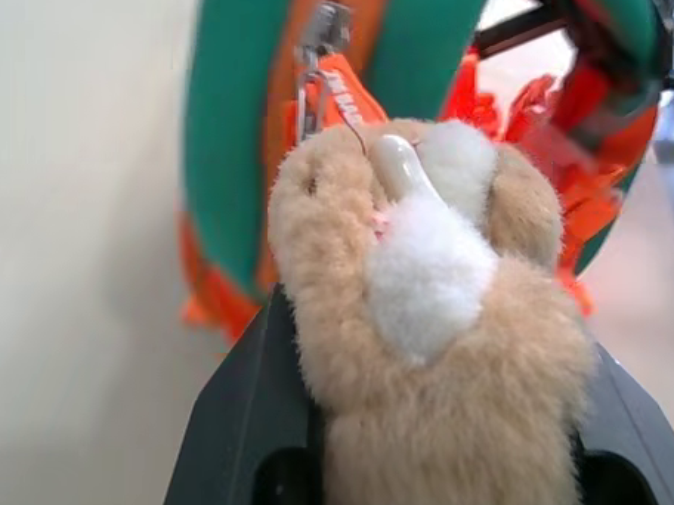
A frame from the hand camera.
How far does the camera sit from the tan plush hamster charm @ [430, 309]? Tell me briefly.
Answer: Maybe 61 mm.
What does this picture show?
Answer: A tan and white plush toy is at a dark gripper, in front of a green and orange bag-like item with a metal clasp and an orange tag.
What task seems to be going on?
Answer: Gripping or handling a plush toy
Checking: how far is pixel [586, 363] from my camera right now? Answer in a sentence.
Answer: That's 61 mm.
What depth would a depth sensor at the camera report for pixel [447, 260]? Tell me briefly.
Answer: About 63 mm from the camera.
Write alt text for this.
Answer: Close-up of a fuzzy tan and white plush toy in front of a blurry green and orange item.
